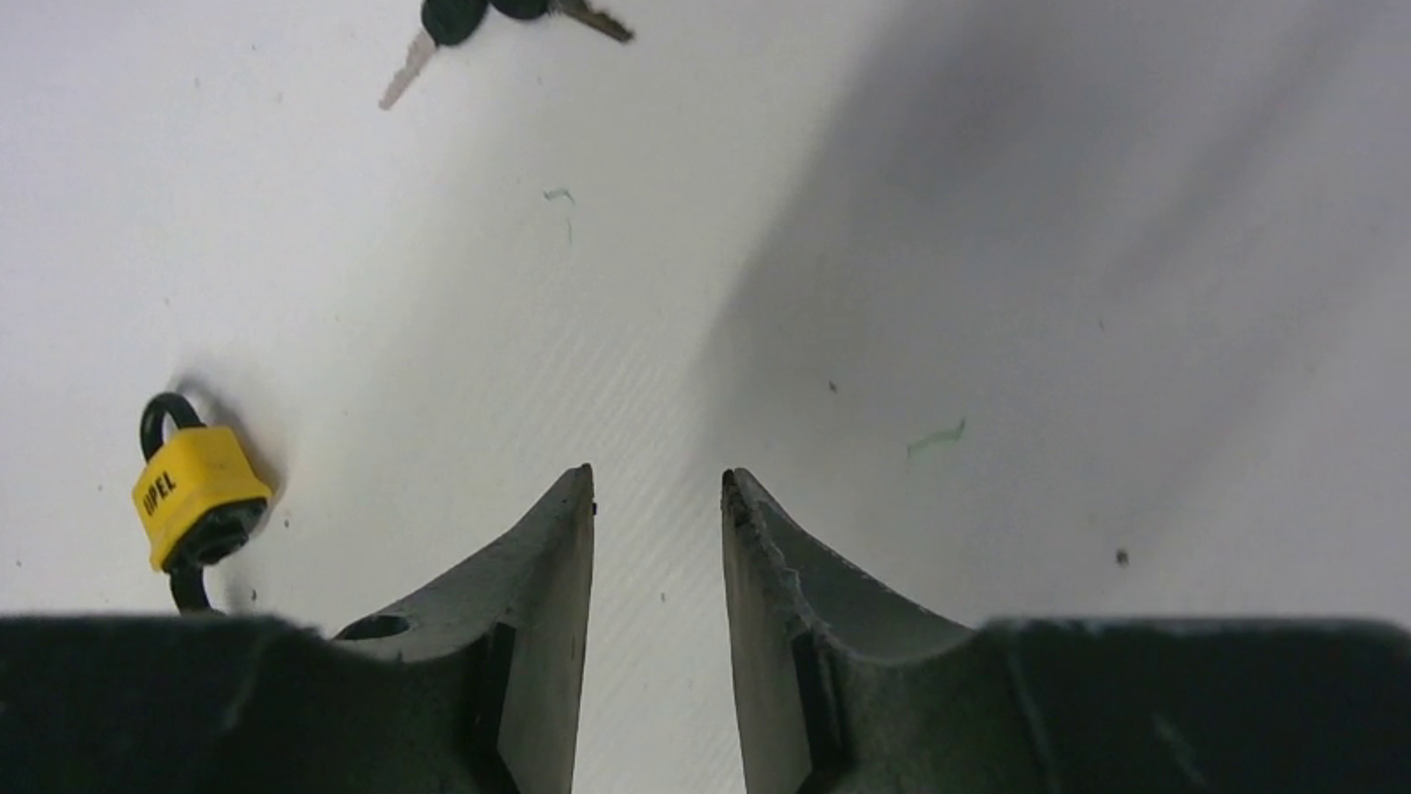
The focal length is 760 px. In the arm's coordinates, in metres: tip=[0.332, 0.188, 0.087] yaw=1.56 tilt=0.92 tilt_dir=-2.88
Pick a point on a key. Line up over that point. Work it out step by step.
Key: at (453, 9)
Where the gripper would land: (746, 450)
Error right in the picture ≈ -0.098 m
Error up in the picture ≈ 0.142 m
Picture right, in the arm's axes = (cos(yaw), sin(yaw)) = (cos(1.56), sin(1.56)) = (0.011, 1.000)
Picture up, in the arm's axes = (-sin(yaw), cos(yaw)) = (-1.000, 0.011)
Move = error right * picture right + error up * picture up = -0.098 * (0.011, 1.000) + 0.142 * (-1.000, 0.011) = (-0.143, -0.096) m
New position = tip + move = (0.332, 0.188) + (-0.143, -0.096) = (0.189, 0.092) m
Distance to move = sqrt((-0.143)^2 + (-0.096)^2) = 0.172 m
Lined up before the move (within 0.02 m)? 0.172 >= 0.02, so no
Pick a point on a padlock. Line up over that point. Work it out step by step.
Padlock: at (200, 495)
Where the gripper would land: (746, 450)
Error right in the picture ≈ -0.189 m
Error up in the picture ≈ -0.020 m
Picture right, in the arm's axes = (cos(yaw), sin(yaw)) = (cos(1.56), sin(1.56)) = (0.011, 1.000)
Picture up, in the arm's axes = (-sin(yaw), cos(yaw)) = (-1.000, 0.011)
Move = error right * picture right + error up * picture up = -0.189 * (0.011, 1.000) + (-0.020) * (-1.000, 0.011) = (0.018, -0.189) m
New position = tip + move = (0.332, 0.188) + (0.018, -0.189) = (0.350, -0.001) m
Distance to move = sqrt(0.018^2 + (-0.189)^2) = 0.190 m
Lined up before the move (within 0.02 m)? 0.190 >= 0.02, so no
